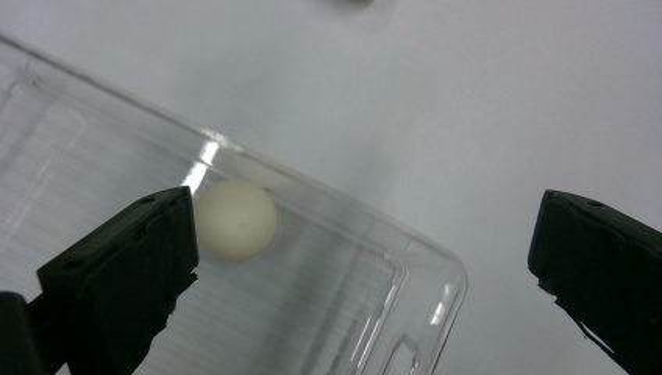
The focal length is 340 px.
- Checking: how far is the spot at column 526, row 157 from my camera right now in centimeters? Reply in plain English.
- Looks like 21.0 cm.
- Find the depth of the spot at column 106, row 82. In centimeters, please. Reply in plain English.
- Maybe 19.7 cm.
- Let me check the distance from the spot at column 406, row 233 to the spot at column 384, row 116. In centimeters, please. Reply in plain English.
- Somewhere around 7.2 cm.
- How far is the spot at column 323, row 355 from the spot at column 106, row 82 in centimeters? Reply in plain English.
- They're about 19.9 cm apart.
